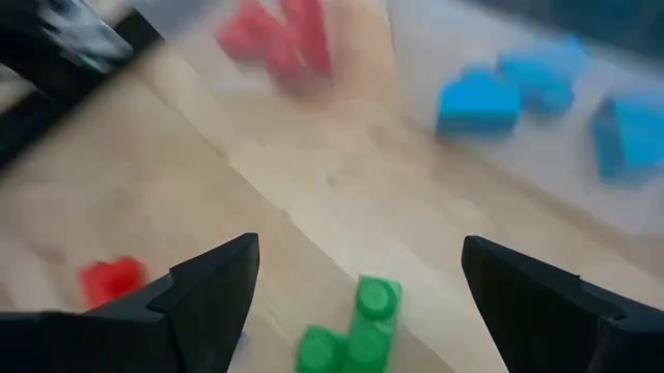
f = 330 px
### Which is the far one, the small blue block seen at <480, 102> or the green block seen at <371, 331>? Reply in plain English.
The small blue block is deeper.

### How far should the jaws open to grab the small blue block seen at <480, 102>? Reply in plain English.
Looks like 2.5 inches.

